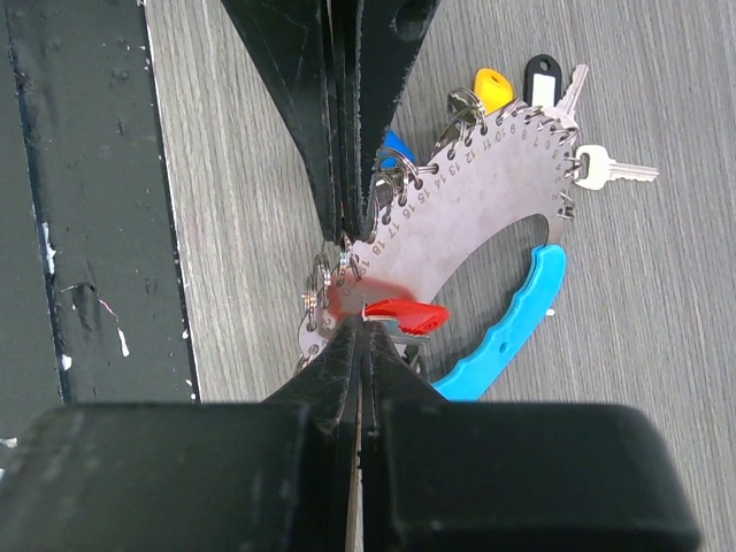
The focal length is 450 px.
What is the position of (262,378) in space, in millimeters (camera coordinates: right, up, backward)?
(-54, -52, -228)

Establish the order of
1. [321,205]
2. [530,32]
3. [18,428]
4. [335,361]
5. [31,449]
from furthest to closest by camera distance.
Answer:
1. [530,32]
2. [18,428]
3. [321,205]
4. [335,361]
5. [31,449]

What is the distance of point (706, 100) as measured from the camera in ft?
0.855

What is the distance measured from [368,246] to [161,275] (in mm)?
118

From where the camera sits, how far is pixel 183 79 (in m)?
0.224

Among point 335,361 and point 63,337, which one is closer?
point 335,361

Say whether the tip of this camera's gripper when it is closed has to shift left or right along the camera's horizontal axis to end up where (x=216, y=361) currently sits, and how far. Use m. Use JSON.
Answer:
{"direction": "left", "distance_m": 0.074}

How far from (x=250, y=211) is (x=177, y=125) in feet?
0.181

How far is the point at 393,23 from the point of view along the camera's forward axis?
0.298 feet

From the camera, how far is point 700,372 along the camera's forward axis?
25.8 cm

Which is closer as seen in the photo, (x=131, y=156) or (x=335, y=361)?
(x=335, y=361)

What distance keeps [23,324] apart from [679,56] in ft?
1.241

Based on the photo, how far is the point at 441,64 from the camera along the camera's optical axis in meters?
0.240

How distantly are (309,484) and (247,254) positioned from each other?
19.5cm

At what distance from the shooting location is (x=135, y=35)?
221 millimetres

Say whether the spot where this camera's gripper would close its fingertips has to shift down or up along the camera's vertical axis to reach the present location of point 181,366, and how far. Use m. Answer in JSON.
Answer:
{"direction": "down", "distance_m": 0.027}

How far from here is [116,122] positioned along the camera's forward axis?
21.9 cm

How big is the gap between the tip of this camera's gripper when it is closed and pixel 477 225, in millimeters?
78

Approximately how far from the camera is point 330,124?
0.112 meters

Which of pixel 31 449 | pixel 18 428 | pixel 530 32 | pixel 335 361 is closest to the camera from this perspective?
pixel 31 449

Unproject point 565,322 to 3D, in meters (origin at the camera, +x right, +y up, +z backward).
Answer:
(0.108, -0.026, -0.248)

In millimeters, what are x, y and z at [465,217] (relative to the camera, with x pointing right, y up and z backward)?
(40, 24, -190)

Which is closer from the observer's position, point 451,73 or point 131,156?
point 131,156

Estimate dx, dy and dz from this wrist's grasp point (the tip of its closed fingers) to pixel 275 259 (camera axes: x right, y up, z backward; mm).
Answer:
(-45, 26, -79)

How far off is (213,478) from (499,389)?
23.2cm

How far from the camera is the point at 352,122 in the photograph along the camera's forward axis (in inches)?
4.36

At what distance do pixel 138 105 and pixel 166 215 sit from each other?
56 millimetres
